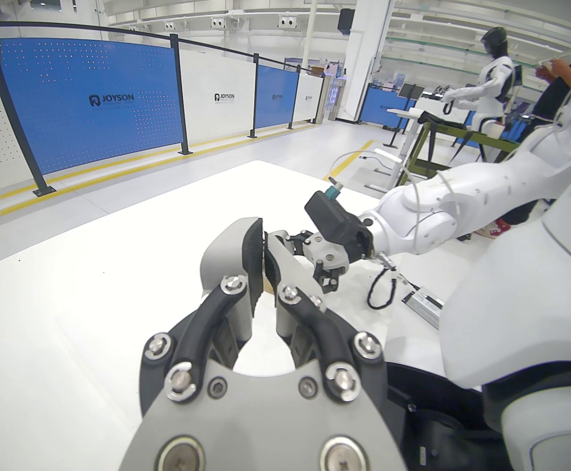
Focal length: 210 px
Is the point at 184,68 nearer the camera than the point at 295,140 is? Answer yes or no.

yes

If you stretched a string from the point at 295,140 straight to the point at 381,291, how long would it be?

12.2 ft

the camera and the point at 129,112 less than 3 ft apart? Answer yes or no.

no

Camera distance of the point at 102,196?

5.2 ft

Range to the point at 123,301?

1.0 ft

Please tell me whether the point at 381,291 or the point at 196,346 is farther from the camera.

the point at 381,291

